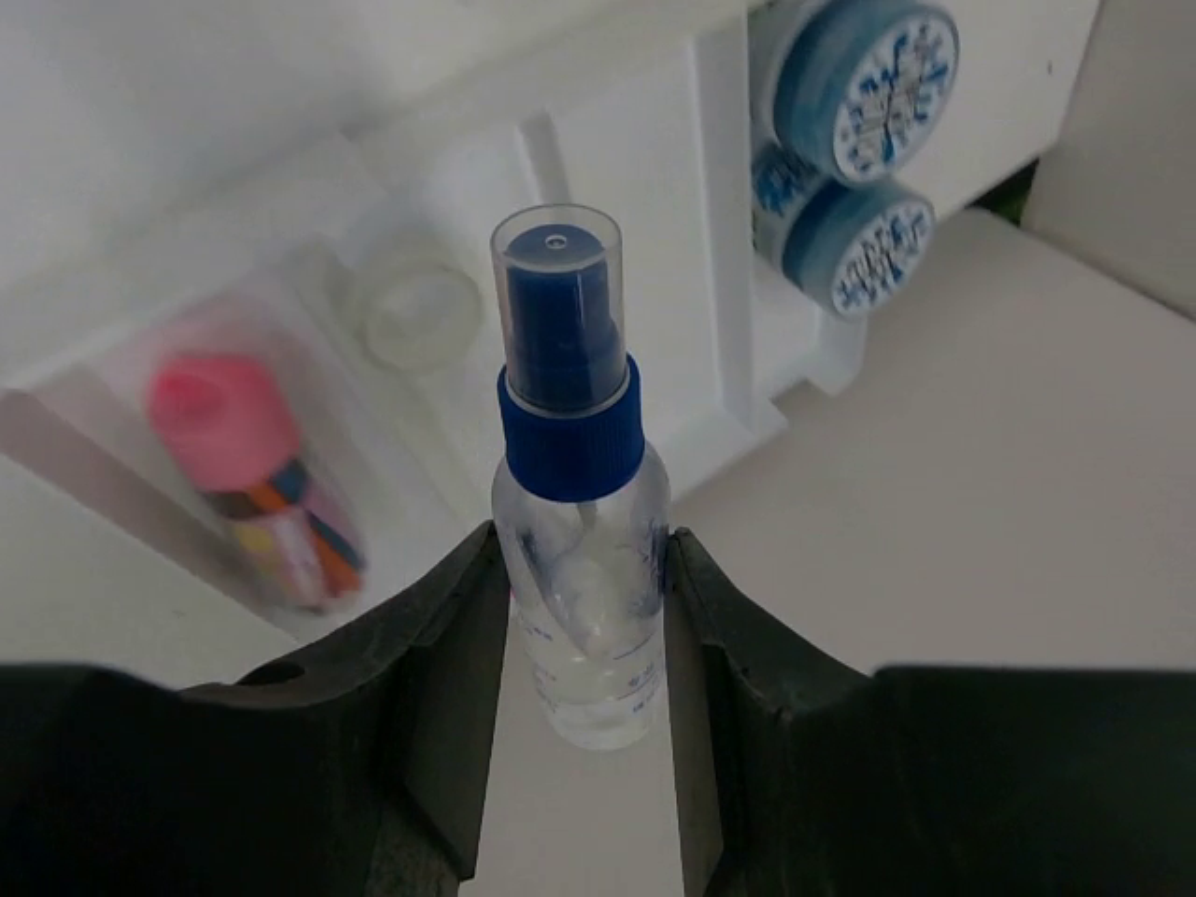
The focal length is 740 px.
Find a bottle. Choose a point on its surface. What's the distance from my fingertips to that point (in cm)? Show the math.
Where the fingertips would meet: at (585, 537), depth: about 14.9 cm
Bottle: at (580, 496), depth: about 11.6 cm
Forward = object depth - fingertip depth = 11.6 - 14.9 = -3.3 cm
Right of the fingertips: about 0.0 cm
Down from the fingertips: about -1.1 cm
Distance = sqrt(forward^2 + right^2 + down^2) = sqrt((-3.3)^2 + 0.0^2 + (-1.1)^2) = 3.5 cm
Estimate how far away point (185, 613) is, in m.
0.347
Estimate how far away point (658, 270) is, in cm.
36.2
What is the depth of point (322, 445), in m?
0.319
